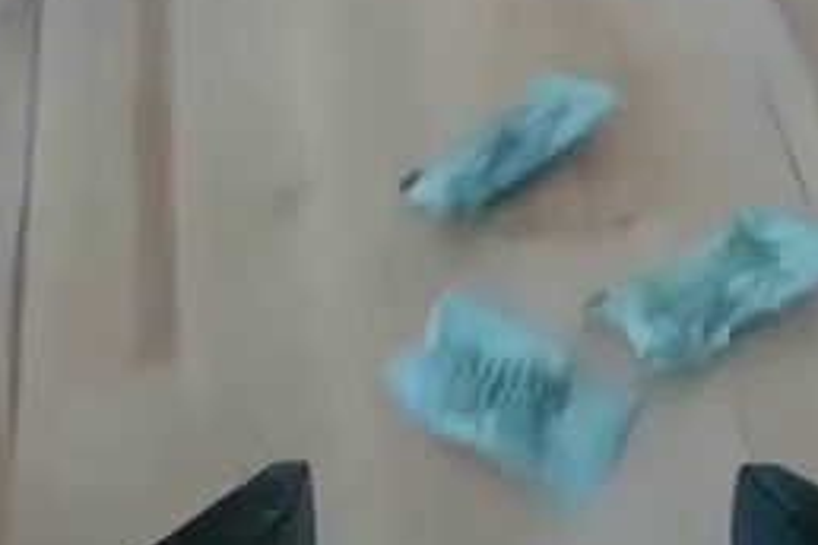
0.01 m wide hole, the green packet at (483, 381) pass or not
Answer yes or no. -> no
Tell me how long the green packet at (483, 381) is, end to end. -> around 0.054 m
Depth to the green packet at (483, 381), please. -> around 0.242 m
